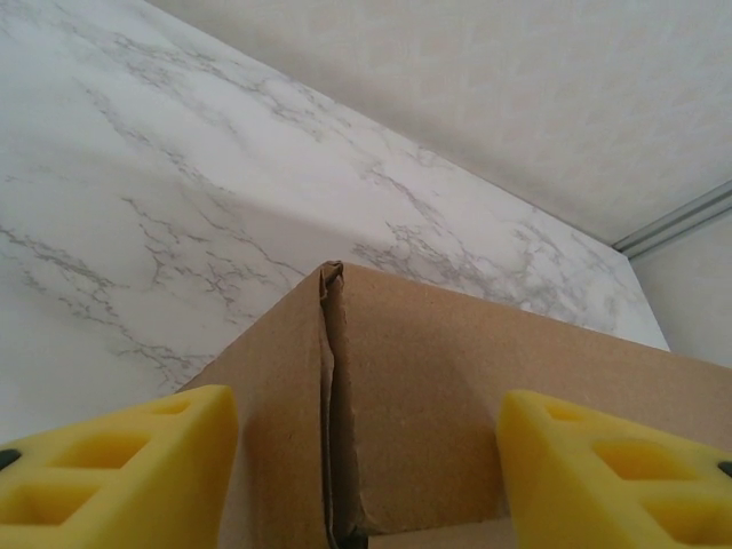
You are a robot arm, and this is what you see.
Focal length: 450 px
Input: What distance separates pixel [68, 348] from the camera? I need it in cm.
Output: 19.4 cm
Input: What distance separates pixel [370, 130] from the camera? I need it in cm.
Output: 43.0 cm
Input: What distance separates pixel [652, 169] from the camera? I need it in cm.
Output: 59.9 cm
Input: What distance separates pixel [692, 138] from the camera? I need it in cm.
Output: 55.5 cm
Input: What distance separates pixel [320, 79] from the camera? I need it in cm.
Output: 41.5 cm
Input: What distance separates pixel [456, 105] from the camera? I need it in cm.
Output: 46.6 cm
